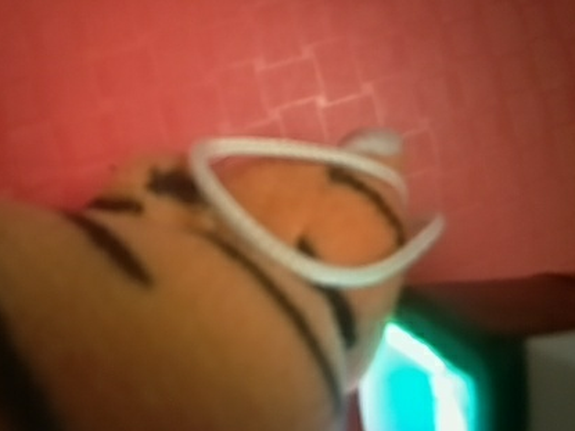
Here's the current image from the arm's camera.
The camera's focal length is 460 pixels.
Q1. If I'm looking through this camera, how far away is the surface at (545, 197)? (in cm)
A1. 8.7 cm.

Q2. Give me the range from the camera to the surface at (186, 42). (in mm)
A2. 67 mm.

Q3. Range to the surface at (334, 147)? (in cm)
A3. 7.3 cm.

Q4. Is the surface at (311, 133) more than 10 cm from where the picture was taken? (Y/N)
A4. N.

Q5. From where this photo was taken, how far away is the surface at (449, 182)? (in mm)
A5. 81 mm.

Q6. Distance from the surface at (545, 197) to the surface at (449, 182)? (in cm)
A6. 2.0 cm.

